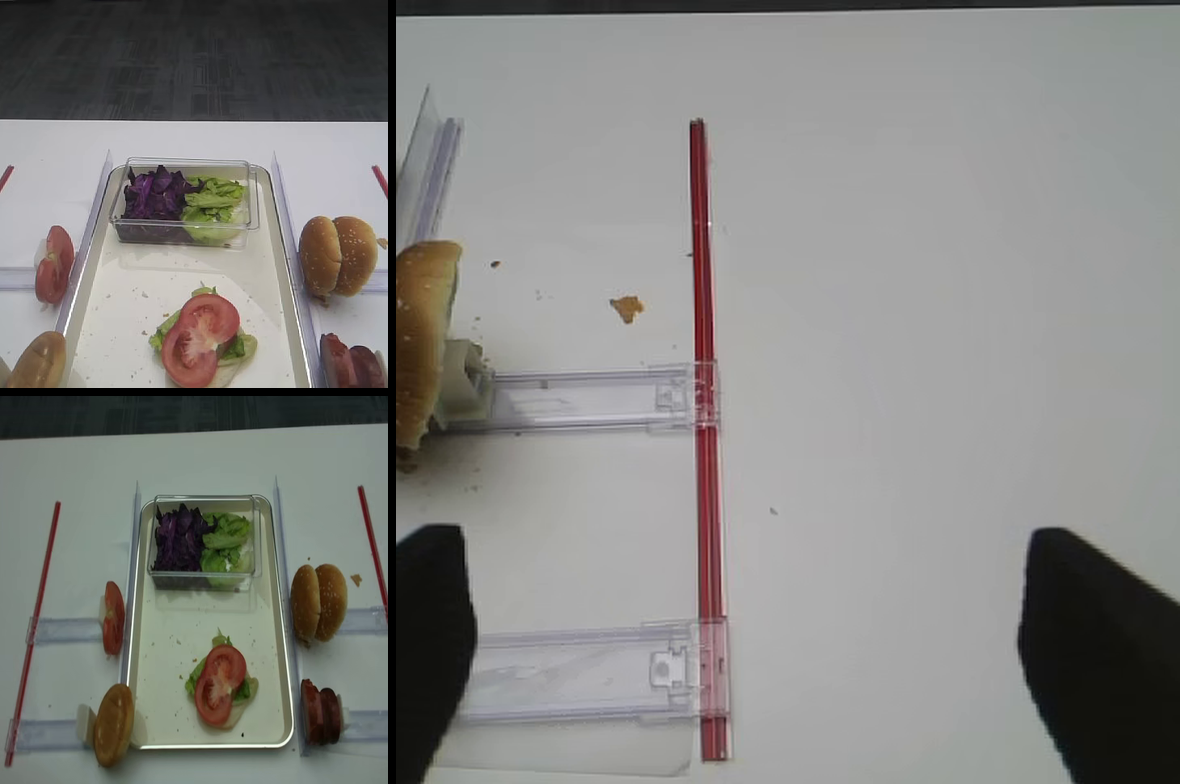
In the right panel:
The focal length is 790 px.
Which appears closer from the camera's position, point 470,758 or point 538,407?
point 470,758

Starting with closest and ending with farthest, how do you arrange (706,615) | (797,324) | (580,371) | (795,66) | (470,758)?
1. (470,758)
2. (706,615)
3. (580,371)
4. (797,324)
5. (795,66)

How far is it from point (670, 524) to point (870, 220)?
0.23 meters

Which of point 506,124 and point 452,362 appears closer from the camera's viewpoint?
point 452,362

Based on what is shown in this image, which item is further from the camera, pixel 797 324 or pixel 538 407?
pixel 797 324

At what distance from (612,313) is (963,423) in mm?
198

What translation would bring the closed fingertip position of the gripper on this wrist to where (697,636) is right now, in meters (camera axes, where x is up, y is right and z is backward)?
(-0.074, -0.032, -0.219)

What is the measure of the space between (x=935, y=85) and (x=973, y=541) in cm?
34.9

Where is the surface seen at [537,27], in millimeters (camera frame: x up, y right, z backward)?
(277, -190, -592)

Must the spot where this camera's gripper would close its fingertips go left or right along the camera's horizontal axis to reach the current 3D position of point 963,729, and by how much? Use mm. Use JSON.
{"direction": "right", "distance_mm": 75}

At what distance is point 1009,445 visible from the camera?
1.324ft

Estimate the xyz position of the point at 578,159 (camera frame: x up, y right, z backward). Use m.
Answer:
(0.152, -0.137, -0.510)

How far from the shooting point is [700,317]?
0.44 meters

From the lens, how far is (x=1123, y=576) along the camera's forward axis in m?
0.10

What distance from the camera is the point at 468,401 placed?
376 mm

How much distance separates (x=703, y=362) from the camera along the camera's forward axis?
1.383 ft

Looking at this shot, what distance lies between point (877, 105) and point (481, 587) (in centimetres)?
40.5

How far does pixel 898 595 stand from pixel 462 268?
0.30m

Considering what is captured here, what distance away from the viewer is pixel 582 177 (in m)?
0.50

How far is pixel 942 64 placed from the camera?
585mm

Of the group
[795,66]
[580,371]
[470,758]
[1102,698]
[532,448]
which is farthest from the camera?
[795,66]

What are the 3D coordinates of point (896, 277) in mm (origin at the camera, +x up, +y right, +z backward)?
(67, 63, -465)

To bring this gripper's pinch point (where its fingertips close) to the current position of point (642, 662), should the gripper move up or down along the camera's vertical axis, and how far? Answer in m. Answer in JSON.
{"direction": "down", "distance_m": 0.082}

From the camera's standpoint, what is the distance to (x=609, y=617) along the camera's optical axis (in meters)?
0.34

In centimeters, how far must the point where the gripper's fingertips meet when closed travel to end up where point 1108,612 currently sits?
5.0

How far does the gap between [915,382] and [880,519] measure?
3.23 inches

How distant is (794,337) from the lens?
0.44 metres
